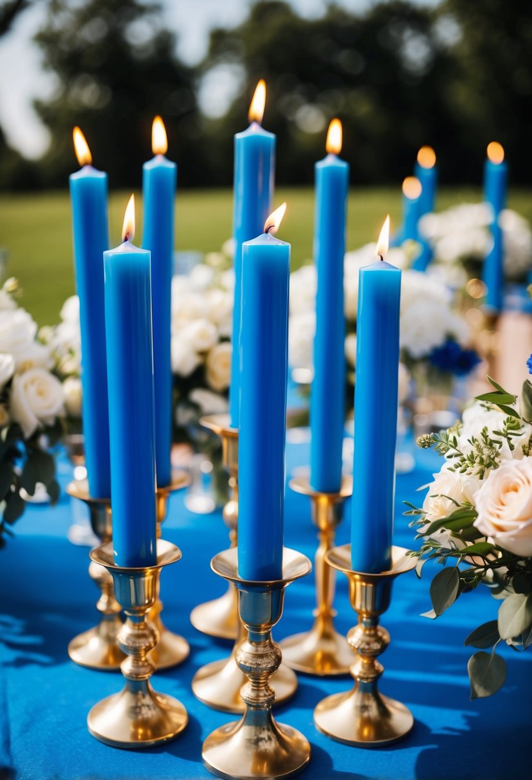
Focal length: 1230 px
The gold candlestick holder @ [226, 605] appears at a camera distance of 0.917 m.
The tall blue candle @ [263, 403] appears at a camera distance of 0.698 m.
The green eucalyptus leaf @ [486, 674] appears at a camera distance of 0.711 m.
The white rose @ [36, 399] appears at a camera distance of 0.912 m.
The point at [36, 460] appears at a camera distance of 0.932 m.
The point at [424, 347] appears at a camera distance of 1.170 m.
